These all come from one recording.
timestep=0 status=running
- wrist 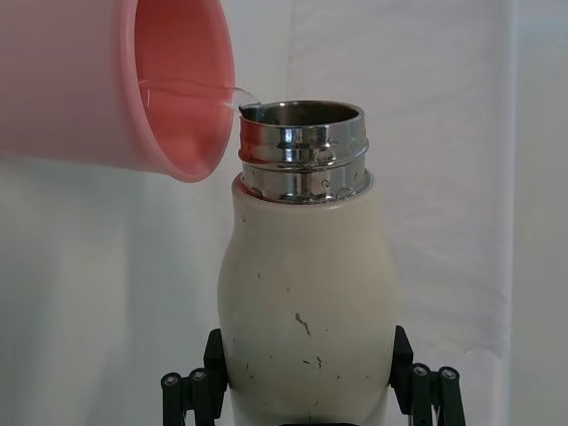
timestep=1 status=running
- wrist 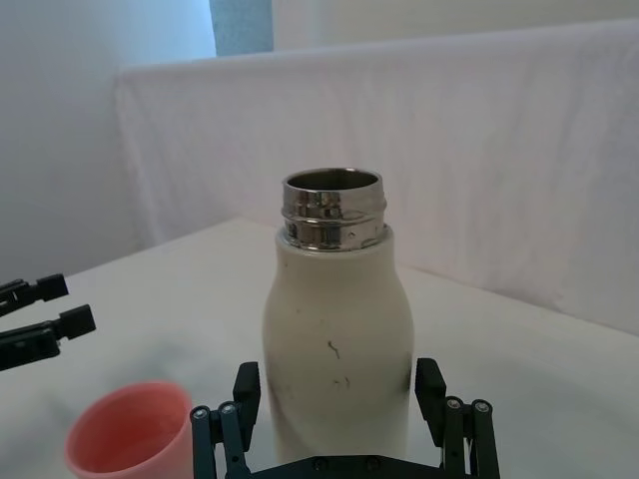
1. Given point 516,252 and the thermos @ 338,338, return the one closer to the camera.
thermos @ 338,338
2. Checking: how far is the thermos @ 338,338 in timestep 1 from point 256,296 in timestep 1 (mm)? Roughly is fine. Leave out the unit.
383
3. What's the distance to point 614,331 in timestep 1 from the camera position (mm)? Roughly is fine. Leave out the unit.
423
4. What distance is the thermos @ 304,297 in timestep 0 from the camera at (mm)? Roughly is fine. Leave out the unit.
122
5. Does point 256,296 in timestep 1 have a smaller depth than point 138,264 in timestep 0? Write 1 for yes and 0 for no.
0
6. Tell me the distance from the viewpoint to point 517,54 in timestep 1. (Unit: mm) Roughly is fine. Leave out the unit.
392
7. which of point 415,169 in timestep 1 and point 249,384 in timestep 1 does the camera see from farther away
point 415,169 in timestep 1
